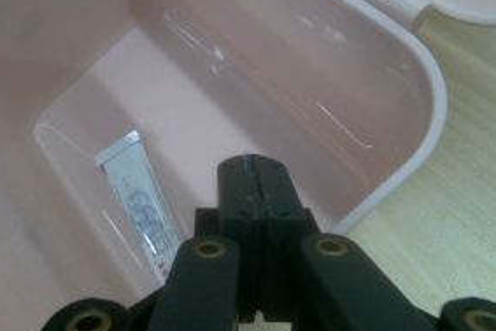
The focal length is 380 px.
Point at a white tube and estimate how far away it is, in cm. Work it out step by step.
Location: (121, 160)
Edges: (129, 217), (163, 199)
Apparent size = √((163 − 129)² + (217 − 199)²) = 38 px
Actual size ≈ 2.5 cm
Depth = focal length × actual size / apparent size = 380 × 2.5 / 38 = 25.0 cm
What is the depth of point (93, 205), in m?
0.257
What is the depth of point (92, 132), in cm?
27.3
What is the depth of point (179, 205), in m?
0.239
